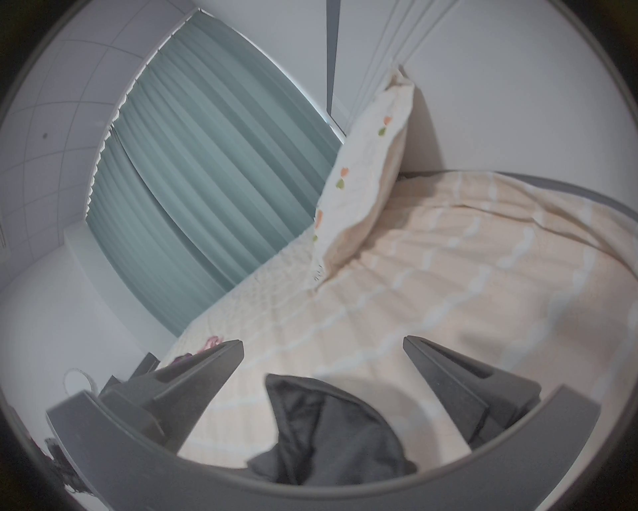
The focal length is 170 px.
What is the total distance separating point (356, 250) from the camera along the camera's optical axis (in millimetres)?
344

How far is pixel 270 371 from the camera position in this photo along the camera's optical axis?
0.760 feet

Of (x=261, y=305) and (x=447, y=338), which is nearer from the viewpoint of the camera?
(x=447, y=338)

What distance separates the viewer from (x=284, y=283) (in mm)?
495

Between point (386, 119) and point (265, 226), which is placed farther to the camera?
point (265, 226)

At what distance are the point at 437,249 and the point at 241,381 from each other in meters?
0.38

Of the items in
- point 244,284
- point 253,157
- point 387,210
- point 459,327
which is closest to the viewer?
point 459,327

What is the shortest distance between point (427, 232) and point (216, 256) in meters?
1.67

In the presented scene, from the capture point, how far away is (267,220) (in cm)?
133.7

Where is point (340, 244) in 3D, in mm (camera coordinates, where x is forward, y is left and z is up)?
(318, -41, 21)

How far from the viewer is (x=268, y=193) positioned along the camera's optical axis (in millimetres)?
1249

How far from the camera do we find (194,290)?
1.61 meters

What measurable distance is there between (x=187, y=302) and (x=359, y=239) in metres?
2.22

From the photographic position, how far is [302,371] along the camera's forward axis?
19.5cm

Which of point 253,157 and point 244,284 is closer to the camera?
point 244,284

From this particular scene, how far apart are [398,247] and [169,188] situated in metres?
1.86

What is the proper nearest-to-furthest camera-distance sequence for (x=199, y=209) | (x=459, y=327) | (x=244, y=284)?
(x=459, y=327) < (x=244, y=284) < (x=199, y=209)

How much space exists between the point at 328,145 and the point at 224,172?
32.65 inches

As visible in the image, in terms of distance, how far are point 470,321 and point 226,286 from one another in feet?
5.86

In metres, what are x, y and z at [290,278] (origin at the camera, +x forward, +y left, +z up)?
(0.485, 0.078, -0.066)

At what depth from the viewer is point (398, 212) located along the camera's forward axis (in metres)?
0.35

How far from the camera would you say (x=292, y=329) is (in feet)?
0.94

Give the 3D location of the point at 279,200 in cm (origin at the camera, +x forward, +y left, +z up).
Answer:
(127.4, 30.0, 42.3)
